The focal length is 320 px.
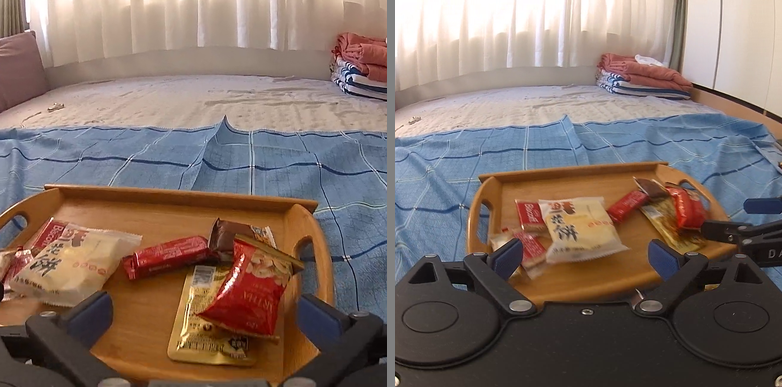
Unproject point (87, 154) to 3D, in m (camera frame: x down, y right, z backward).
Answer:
(-0.074, -0.195, -0.564)

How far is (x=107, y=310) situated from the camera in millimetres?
120

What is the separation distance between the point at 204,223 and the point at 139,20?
1409mm

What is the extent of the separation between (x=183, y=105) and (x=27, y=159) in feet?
1.598

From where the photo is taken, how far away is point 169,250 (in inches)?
11.44

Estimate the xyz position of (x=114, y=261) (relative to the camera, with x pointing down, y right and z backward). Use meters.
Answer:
(0.060, -0.072, -0.277)

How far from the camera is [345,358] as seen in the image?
0.201ft

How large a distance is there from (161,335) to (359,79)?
1130 mm

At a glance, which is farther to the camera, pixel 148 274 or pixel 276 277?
pixel 148 274

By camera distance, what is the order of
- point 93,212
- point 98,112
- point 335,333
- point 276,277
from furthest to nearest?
point 98,112
point 93,212
point 276,277
point 335,333

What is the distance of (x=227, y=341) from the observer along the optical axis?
0.213 m

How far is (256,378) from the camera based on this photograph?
18.9 cm

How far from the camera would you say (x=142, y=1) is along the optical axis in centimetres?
135.6

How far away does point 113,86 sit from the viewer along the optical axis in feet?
4.604

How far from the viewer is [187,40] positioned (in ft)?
4.641

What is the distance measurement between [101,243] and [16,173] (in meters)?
0.323

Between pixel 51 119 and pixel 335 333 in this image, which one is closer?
pixel 335 333

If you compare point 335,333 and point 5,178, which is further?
point 5,178

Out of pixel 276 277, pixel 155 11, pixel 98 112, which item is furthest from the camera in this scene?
pixel 155 11

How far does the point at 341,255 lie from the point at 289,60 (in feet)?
4.338

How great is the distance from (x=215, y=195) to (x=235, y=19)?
4.134ft

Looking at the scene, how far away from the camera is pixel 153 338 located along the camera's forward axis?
0.738 ft

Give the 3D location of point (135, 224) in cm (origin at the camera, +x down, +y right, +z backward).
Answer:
(3.5, -6.7, -36.2)
